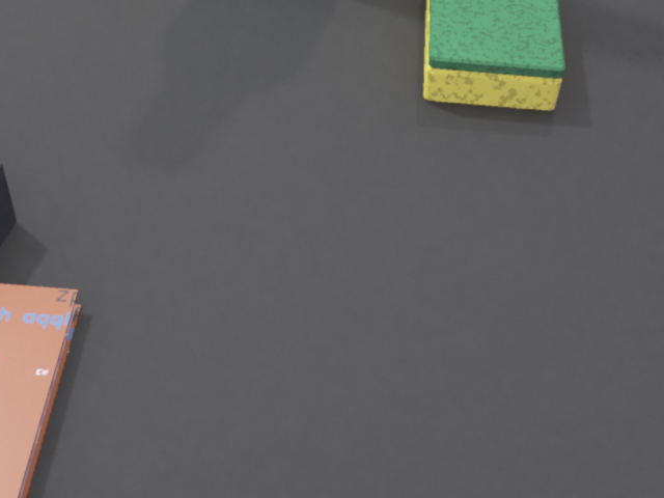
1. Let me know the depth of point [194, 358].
36.4cm.
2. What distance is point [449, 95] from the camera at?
45.2cm.
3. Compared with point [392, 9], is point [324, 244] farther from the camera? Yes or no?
No.
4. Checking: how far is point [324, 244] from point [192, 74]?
11.1cm.
